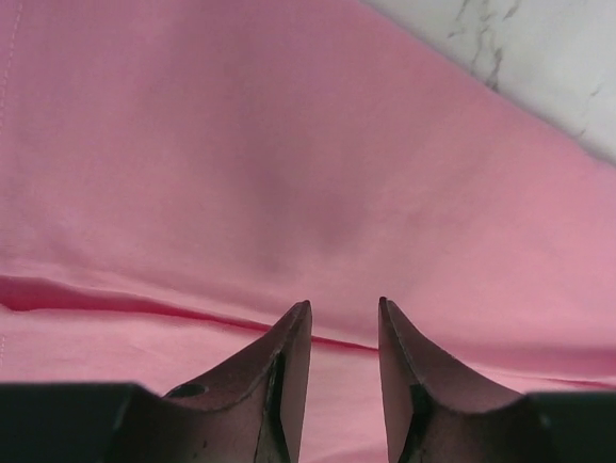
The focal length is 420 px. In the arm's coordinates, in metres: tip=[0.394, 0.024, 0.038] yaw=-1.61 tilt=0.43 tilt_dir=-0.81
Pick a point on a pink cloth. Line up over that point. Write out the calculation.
Pink cloth: at (232, 160)
Where the gripper would land: (323, 270)
Offset right in the image ≈ -0.029 m
Offset up in the image ≈ 0.051 m
Image right, in the arm's axes = (cos(yaw), sin(yaw)) = (cos(-1.61), sin(-1.61)) = (-0.039, -0.999)
Image up, in the arm's axes = (-sin(yaw), cos(yaw)) = (0.999, -0.039)
Move = offset right × image right + offset up × image up = -0.029 × (-0.039, -0.999) + 0.051 × (0.999, -0.039) = (0.052, 0.027) m
New position = tip + move = (0.394, 0.024) + (0.052, 0.027) = (0.446, 0.051) m
Length of the move = √(0.052² + 0.027²) = 0.059 m
Lined up already (within 0.02 m)? 0.059 ≥ 0.02, so no
